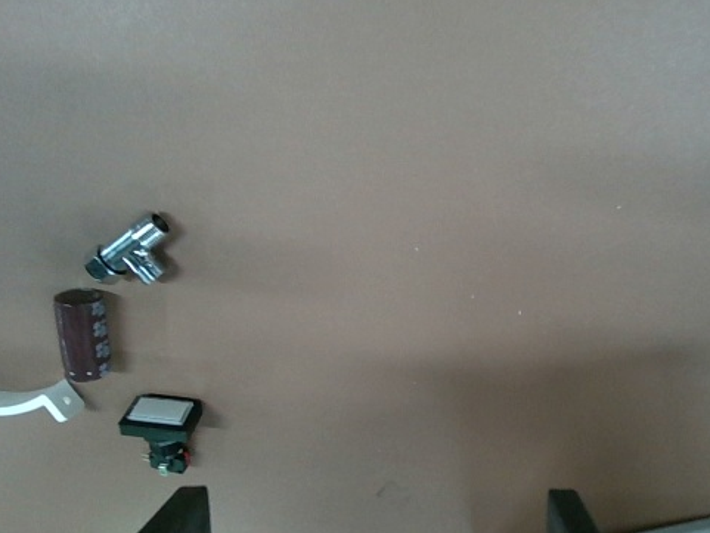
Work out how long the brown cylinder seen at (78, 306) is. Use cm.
In real life, the brown cylinder seen at (78, 306) is about 6.4 centimetres long.
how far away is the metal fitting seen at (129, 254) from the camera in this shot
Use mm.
Along the camera's viewing axis, the metal fitting seen at (129, 254) is 373 millimetres out.
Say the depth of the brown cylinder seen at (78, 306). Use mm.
Seen from the camera, the brown cylinder seen at (78, 306) lies at a depth of 384 millimetres.
